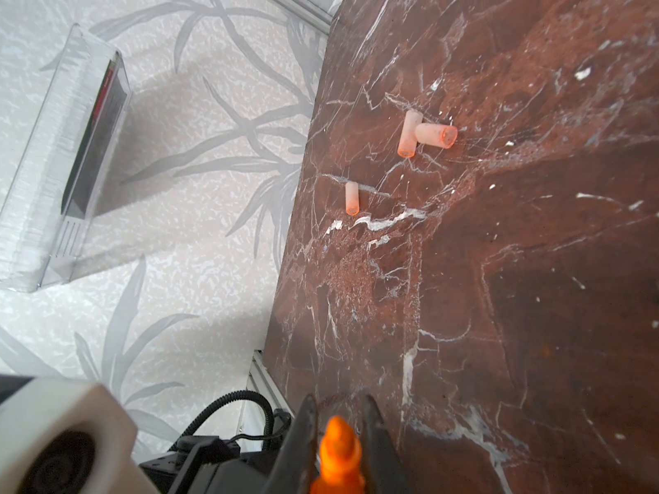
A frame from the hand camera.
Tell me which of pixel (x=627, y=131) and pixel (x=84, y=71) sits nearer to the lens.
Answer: Pixel (x=627, y=131)
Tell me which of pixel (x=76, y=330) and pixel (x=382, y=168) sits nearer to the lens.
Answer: Pixel (x=382, y=168)
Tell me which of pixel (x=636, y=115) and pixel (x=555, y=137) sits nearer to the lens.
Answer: Pixel (x=636, y=115)
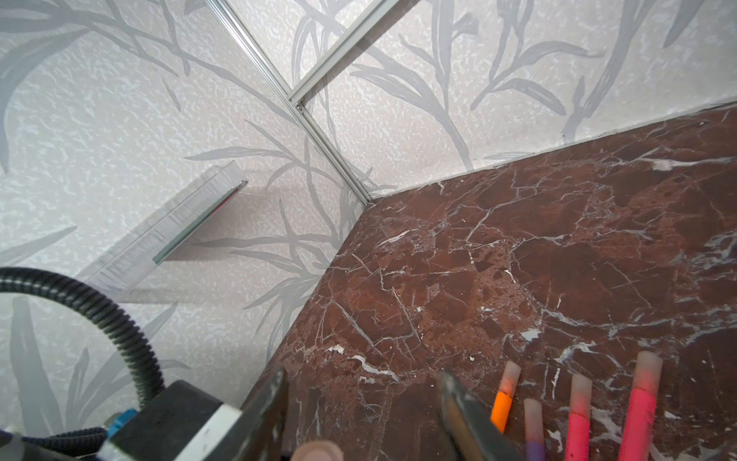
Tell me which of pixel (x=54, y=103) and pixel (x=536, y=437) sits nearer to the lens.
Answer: Pixel (x=536, y=437)
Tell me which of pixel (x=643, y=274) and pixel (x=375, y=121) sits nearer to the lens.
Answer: Pixel (x=643, y=274)
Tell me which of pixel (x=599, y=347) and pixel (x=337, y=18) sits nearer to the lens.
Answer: Pixel (x=599, y=347)
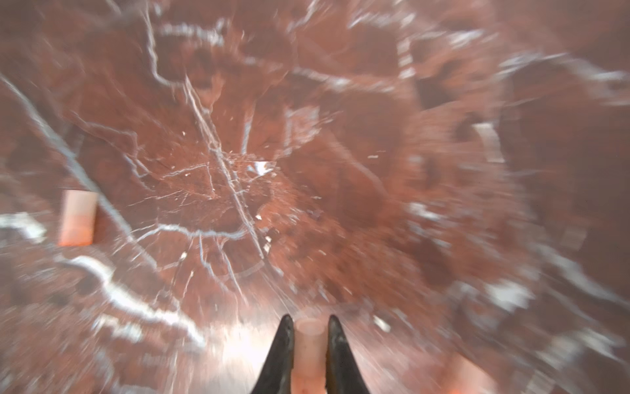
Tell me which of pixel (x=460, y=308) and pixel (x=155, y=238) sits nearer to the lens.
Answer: Pixel (x=460, y=308)
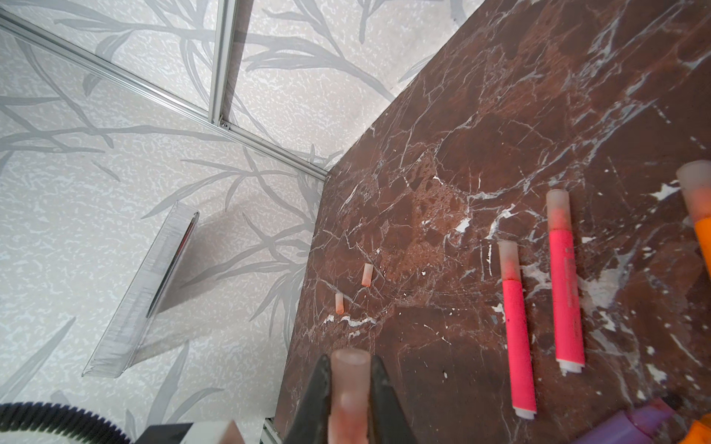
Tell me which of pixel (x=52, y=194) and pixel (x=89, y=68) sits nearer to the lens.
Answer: Pixel (x=52, y=194)
